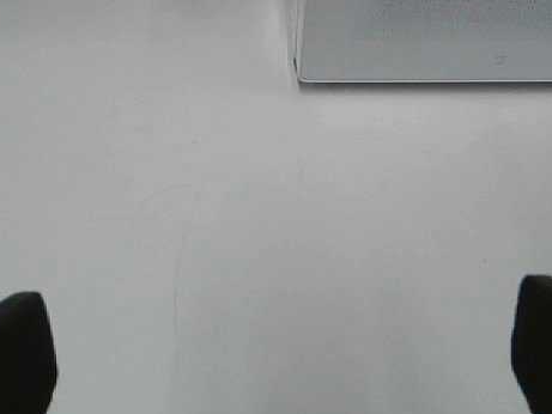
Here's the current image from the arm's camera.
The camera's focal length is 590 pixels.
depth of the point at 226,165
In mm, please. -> 468
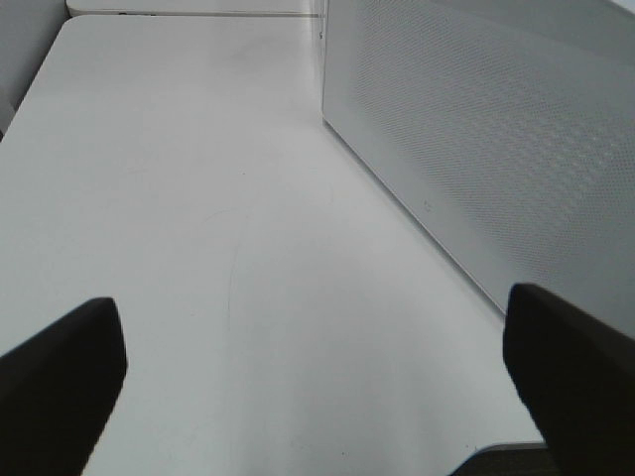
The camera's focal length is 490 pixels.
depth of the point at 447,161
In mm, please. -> 375
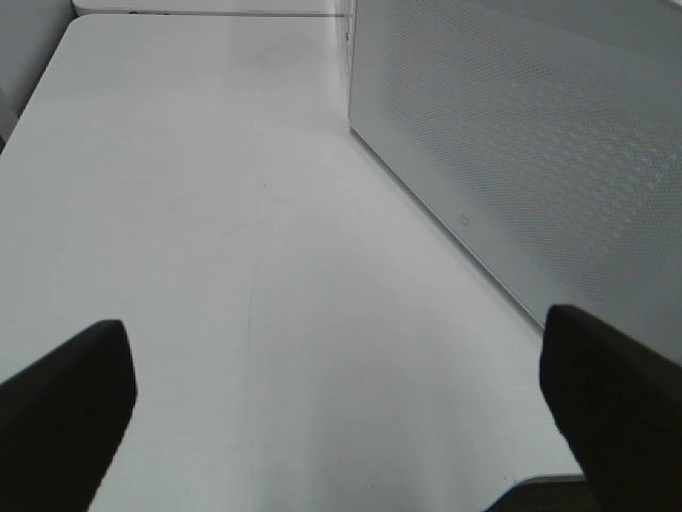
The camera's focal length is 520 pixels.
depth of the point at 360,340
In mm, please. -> 393
